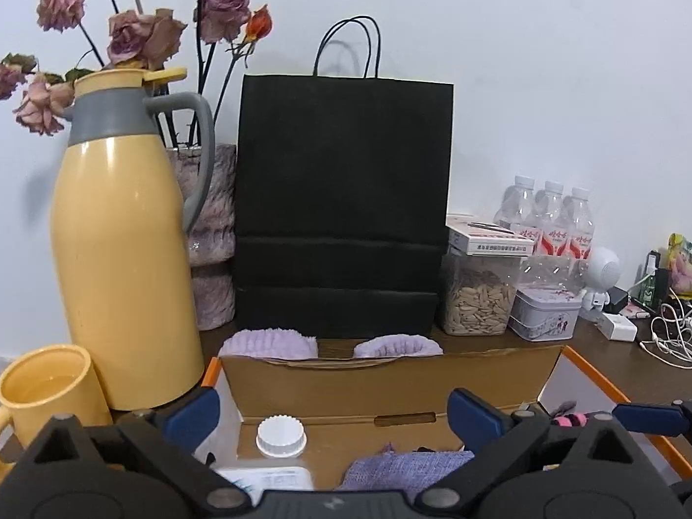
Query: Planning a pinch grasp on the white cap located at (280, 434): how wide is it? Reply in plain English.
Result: Around 4.0 centimetres across.
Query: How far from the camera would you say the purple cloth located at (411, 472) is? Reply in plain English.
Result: The purple cloth located at (411, 472) sits about 21.4 centimetres away.
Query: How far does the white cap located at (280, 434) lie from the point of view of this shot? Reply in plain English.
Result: 27.5 centimetres.
